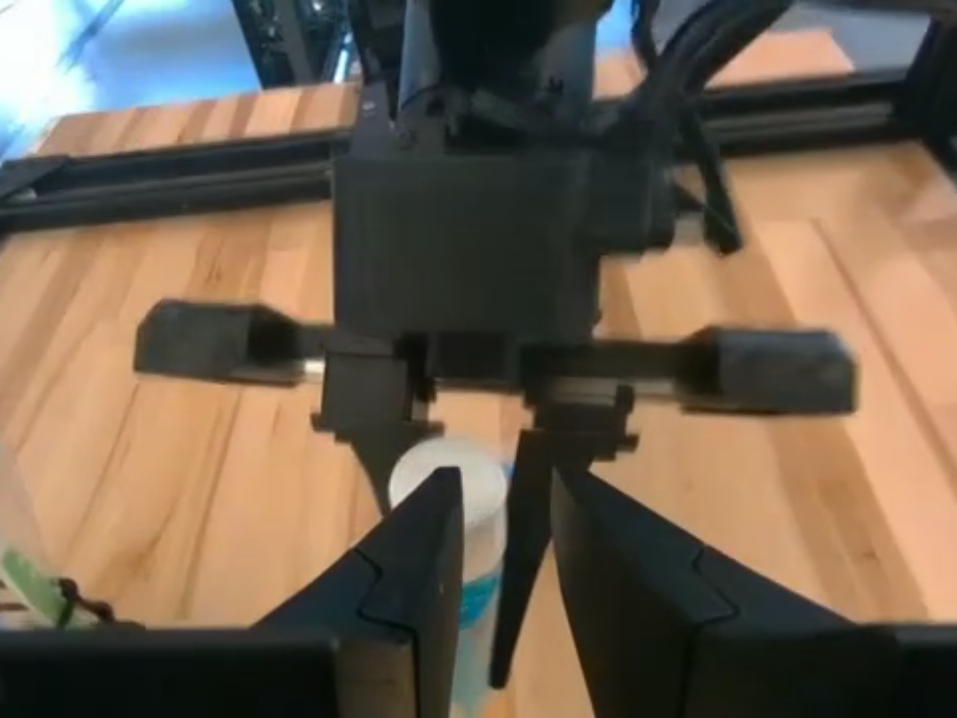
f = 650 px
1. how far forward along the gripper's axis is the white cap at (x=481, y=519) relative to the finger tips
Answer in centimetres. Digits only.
0.8
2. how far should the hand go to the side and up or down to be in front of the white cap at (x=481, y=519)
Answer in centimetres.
0.5 to the left; 1.3 down
